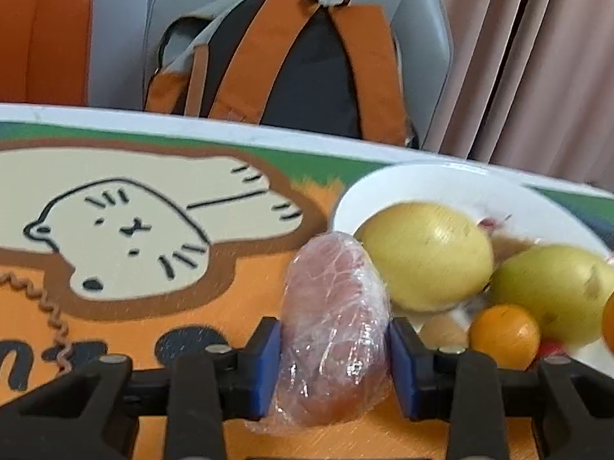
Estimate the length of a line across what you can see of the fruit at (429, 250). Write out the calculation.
Physical size: about 6.1 cm
Opposite edges: (402, 203), (460, 302)
Size in the image = sqrt((460 - 402)^2 + (302 - 203)^2) = 115 px
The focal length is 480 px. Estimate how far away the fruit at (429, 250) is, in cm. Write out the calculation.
Depth = focal length * physical size / size in the image = 480 * 6.1 / 115 = 25.5 cm
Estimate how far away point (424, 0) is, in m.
0.688
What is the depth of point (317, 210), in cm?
34.0
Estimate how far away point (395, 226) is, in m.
0.244
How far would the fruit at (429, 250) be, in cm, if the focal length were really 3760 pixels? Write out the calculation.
Depth = focal length * physical size / size in the image = 3760 * 6.1 / 115 = 199.4 cm
